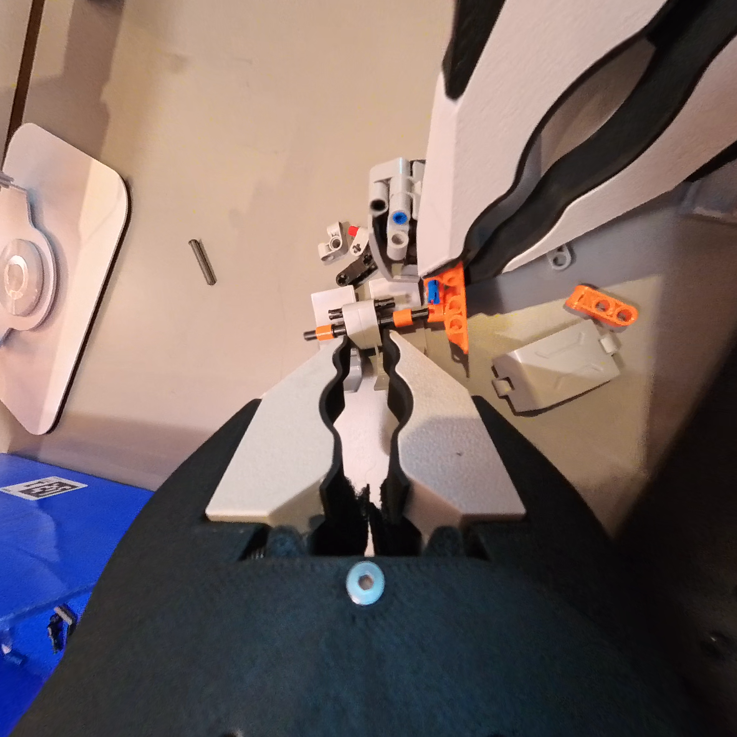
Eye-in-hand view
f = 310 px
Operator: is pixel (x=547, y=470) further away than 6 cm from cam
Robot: Yes
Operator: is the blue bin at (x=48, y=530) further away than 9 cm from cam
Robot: Yes
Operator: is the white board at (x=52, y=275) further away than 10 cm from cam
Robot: Yes
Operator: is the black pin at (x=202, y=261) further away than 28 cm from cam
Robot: No
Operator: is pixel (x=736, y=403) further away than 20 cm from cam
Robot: No
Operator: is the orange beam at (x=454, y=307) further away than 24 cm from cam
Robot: No
